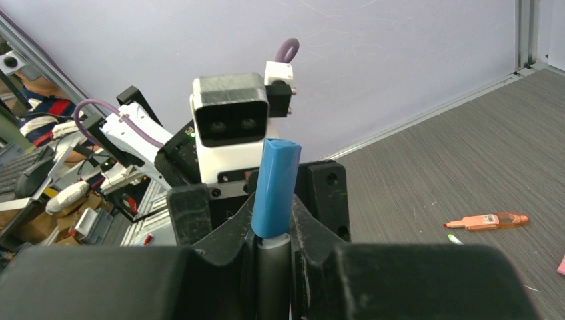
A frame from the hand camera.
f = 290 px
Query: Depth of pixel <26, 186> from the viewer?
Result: 59.5 cm.
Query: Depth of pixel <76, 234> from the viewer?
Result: 274.2 cm.
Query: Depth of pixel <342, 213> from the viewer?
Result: 17.7 cm.
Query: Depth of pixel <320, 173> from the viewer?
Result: 17.7 cm.
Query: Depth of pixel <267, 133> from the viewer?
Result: 19.1 cm.
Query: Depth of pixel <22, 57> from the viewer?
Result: 64.0 cm.
